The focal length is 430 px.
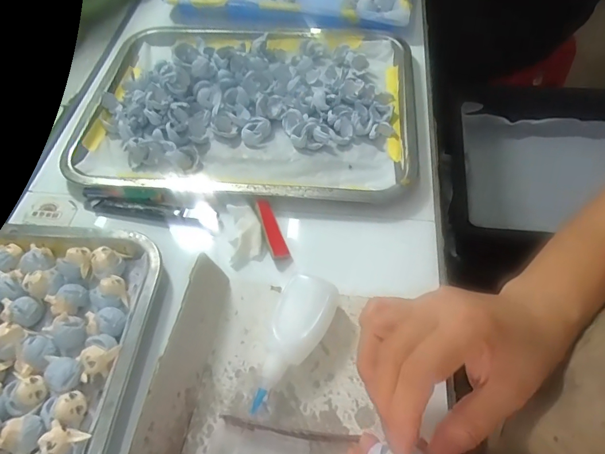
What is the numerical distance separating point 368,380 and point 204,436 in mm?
130

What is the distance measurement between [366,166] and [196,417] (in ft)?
0.887

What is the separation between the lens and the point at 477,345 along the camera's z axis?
0.219 m

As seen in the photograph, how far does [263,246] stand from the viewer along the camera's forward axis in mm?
379

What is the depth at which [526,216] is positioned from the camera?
822mm

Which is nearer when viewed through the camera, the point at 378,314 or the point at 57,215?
the point at 378,314

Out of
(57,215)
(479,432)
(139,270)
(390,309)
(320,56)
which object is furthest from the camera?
(320,56)

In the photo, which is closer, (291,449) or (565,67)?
(291,449)

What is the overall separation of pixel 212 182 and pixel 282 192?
2.91 inches

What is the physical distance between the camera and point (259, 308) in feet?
1.138

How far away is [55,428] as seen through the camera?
28.0 centimetres

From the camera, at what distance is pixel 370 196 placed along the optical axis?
0.394 metres

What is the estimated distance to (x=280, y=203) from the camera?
15.76 inches

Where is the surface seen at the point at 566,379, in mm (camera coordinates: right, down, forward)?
(142, 82, 232)

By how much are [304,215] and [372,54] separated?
9.90 inches

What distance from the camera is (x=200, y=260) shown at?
0.331 metres

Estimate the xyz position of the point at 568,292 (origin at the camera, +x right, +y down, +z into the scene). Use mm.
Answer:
(163, 40, 264)

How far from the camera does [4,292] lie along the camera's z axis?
1.129 feet

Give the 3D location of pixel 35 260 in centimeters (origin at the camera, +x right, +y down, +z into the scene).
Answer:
(-22.1, 2.8, 35.8)

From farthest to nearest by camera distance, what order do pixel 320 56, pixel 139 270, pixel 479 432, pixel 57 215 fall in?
pixel 320 56 > pixel 57 215 > pixel 139 270 > pixel 479 432

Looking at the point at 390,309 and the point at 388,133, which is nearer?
the point at 390,309

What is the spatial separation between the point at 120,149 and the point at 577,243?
0.409m

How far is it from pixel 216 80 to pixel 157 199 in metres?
0.151
